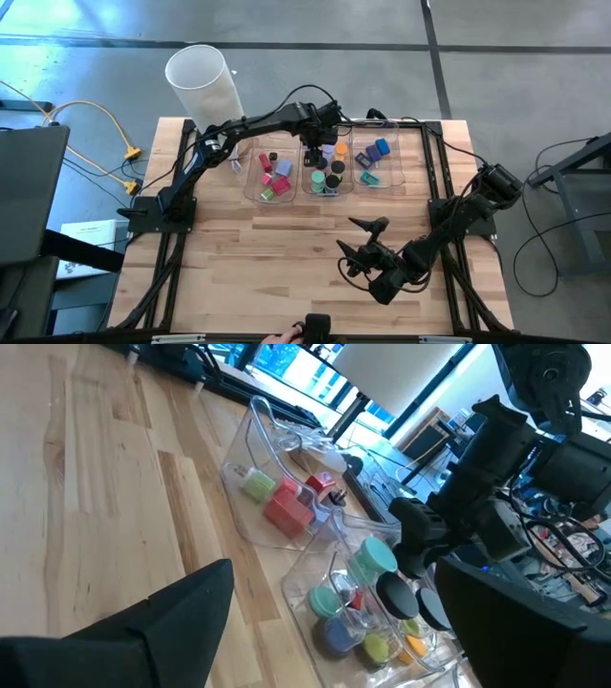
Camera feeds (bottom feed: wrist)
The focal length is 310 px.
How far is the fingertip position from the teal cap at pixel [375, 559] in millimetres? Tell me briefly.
The fingertips are 196mm from the teal cap at pixel [375, 559].

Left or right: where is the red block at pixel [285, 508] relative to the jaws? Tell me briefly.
It's left for the red block at pixel [285, 508].

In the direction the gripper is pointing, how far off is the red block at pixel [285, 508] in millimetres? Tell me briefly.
282mm forward.

